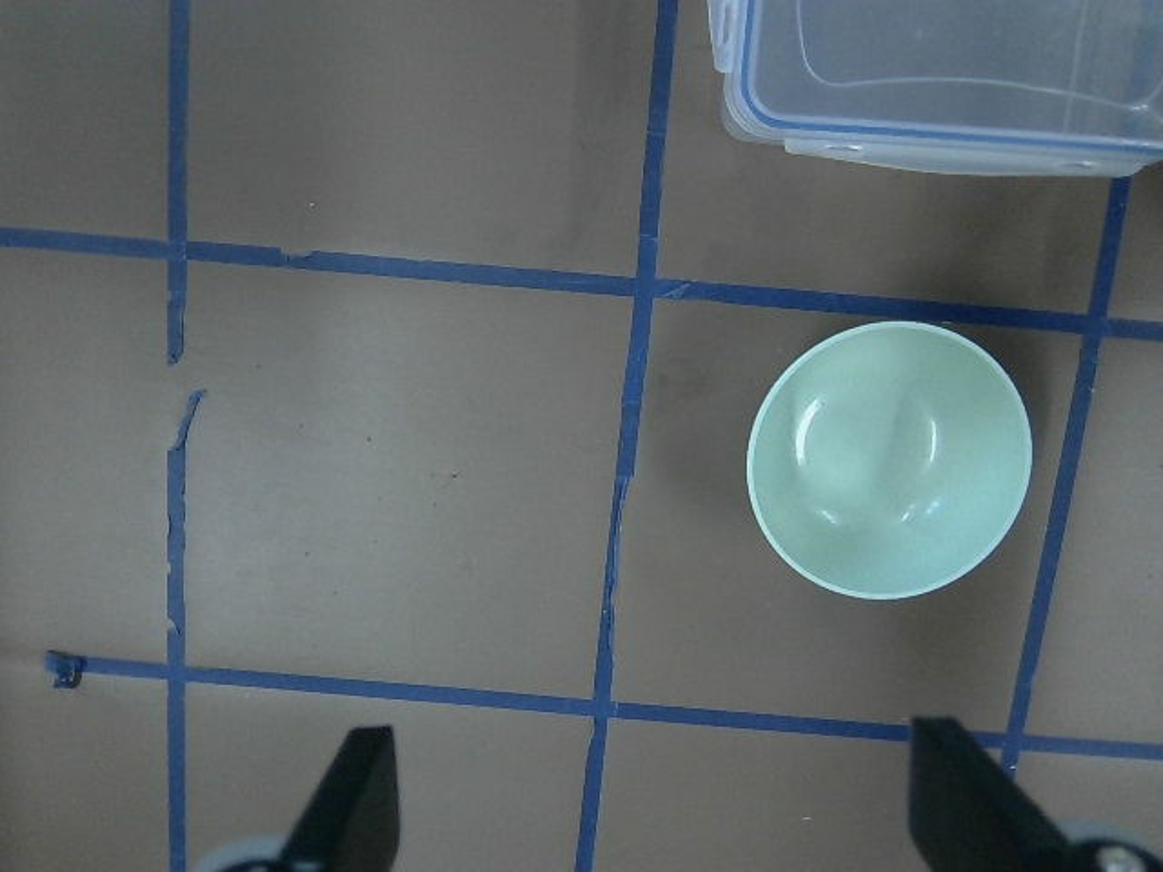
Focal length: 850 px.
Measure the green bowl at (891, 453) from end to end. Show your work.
Actual size ≈ 13.5 cm
Edges: (747, 460), (1031, 460)
Size in the image = 1031 - 747 = 284 px
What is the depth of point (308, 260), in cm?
44.5
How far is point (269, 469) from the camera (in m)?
0.47
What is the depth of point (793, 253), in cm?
44.1
